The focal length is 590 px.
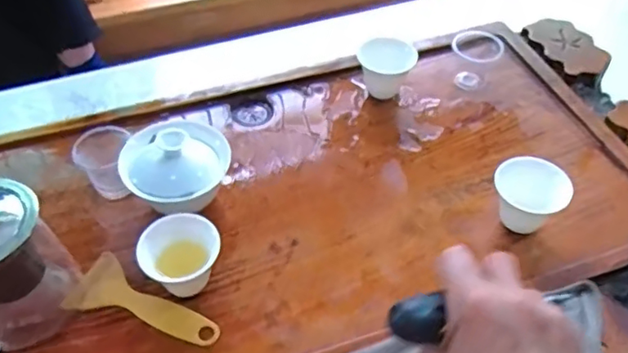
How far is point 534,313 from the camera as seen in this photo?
1.099ft

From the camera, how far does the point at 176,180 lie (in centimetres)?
48.8

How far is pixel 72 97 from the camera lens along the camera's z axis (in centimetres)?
66.9

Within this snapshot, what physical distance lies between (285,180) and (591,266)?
265 mm

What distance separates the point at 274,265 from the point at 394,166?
0.521 feet

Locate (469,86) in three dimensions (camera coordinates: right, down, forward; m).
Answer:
(0.168, -0.097, 0.636)

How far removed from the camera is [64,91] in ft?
2.201

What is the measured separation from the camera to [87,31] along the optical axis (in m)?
0.929

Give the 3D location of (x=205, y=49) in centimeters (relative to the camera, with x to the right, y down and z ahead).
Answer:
(-13.5, -15.8, 73.4)

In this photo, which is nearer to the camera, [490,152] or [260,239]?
[260,239]

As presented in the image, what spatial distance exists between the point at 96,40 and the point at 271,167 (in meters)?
0.546

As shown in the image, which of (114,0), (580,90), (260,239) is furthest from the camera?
(114,0)

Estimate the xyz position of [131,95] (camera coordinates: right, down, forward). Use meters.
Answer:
(-0.210, -0.094, 0.680)

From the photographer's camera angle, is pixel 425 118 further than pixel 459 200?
Yes

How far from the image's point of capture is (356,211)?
0.520 metres

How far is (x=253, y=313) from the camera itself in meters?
0.449

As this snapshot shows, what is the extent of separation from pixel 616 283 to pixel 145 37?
81.9cm

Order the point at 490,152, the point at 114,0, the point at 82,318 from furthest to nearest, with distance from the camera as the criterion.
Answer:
the point at 114,0 → the point at 490,152 → the point at 82,318

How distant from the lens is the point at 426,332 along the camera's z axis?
35.0 cm

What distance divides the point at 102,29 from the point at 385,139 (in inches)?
22.98

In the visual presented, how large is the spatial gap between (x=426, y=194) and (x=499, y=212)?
6.6cm

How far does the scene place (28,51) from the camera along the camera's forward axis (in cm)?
92.9

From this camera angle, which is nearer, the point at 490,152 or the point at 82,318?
the point at 82,318
